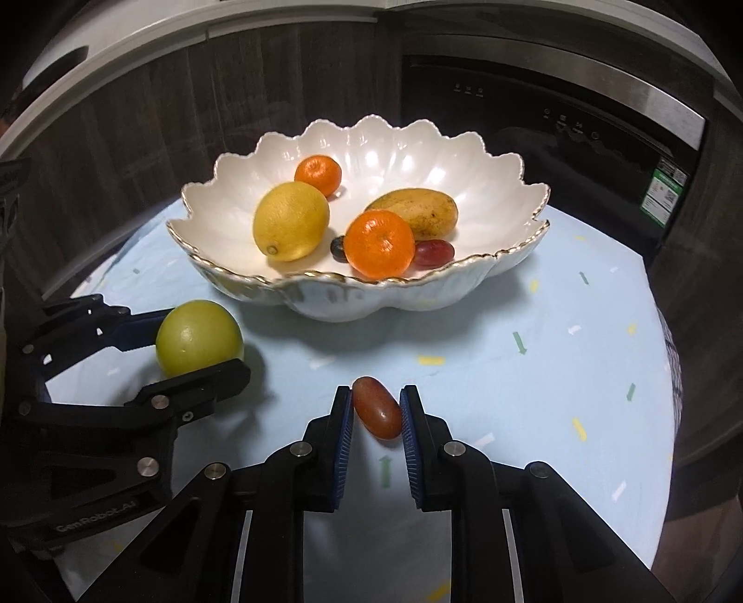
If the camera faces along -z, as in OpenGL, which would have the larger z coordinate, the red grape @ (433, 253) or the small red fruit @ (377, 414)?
the small red fruit
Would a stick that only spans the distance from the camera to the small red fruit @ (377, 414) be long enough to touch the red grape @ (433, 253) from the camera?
no
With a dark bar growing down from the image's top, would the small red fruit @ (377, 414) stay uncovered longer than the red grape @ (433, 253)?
yes
